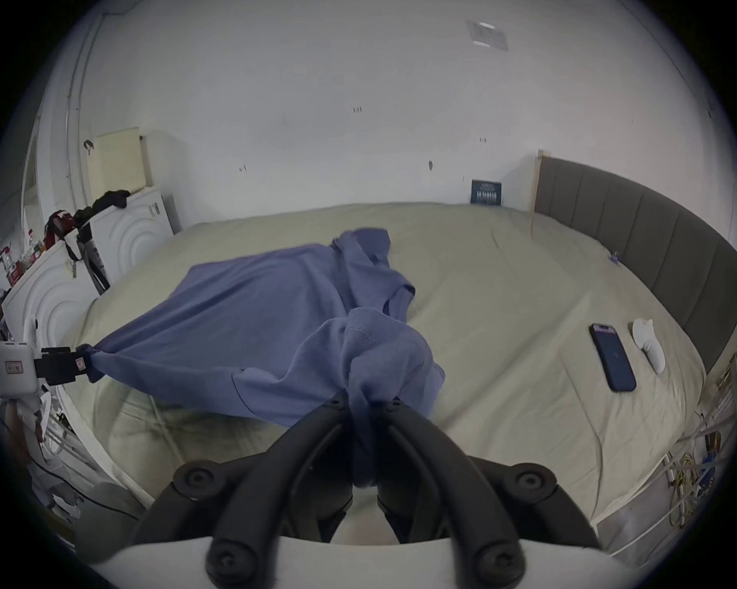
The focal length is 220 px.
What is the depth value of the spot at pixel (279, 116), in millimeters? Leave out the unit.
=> 815
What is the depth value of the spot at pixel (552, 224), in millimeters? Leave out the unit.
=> 696
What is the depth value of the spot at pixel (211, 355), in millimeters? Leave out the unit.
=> 291
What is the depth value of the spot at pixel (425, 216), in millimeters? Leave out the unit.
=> 777
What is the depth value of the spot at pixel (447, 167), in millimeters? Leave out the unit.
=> 951
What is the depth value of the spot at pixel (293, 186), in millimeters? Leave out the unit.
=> 1033
